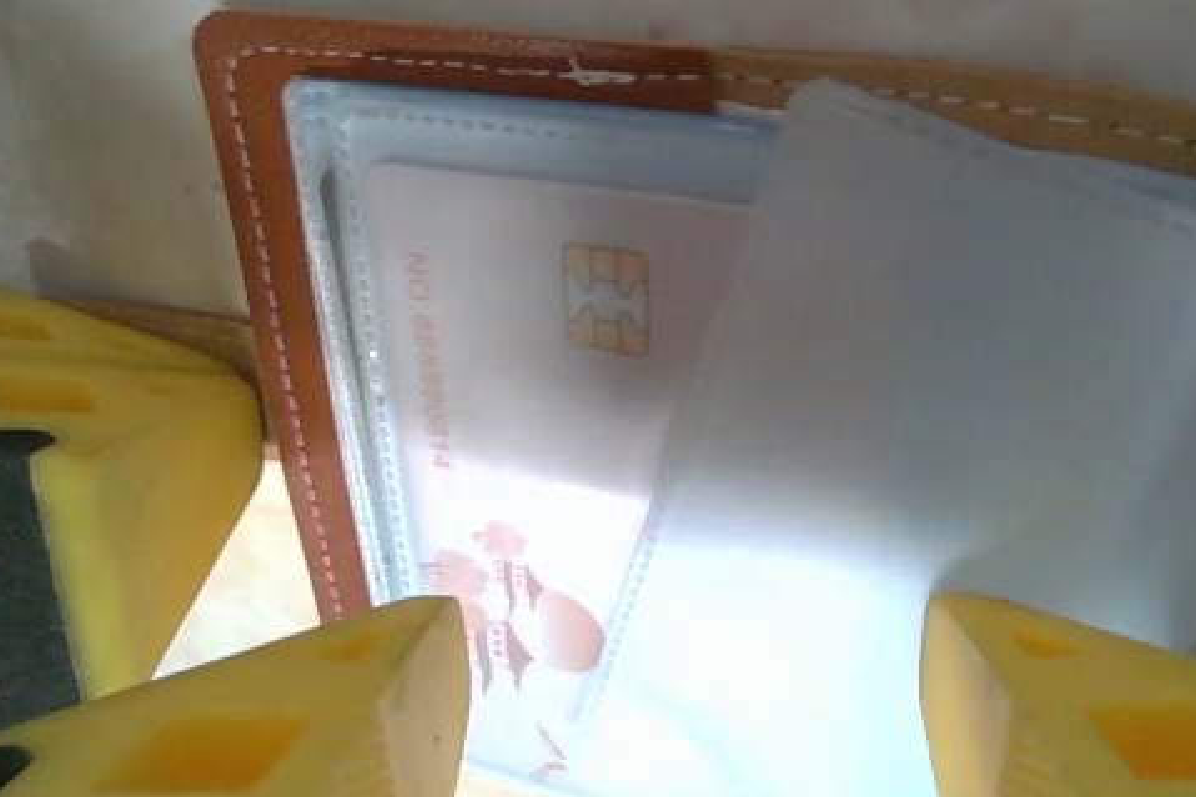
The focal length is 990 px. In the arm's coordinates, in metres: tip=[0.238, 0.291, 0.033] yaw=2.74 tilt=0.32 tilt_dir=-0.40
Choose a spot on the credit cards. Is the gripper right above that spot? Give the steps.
Credit cards: pixel (528, 410)
Going straight down, the gripper lands at: (744, 524)
Gap right in the image ~ -0.026 m
Gap up in the image ~ 0.010 m
Image right, in the arm's axes = (cos(yaw), sin(yaw)) = (cos(2.74), sin(2.74)) = (-0.920, 0.391)
Image up, in the arm's axes = (-sin(yaw), cos(yaw)) = (-0.391, -0.920)
Move = gap right * image right + gap up * image up = -0.026 * (-0.920, 0.391) + 0.010 * (-0.391, -0.920) = (0.020, -0.019) m
Target = tip + move = (0.238, 0.291) + (0.020, -0.019) = (0.258, 0.272) m
Length of the move = sqrt(0.020**2 + (-0.019)**2) = 0.028 m
Lined up (within 0.02 m)? 0.028 >= 0.02, so no
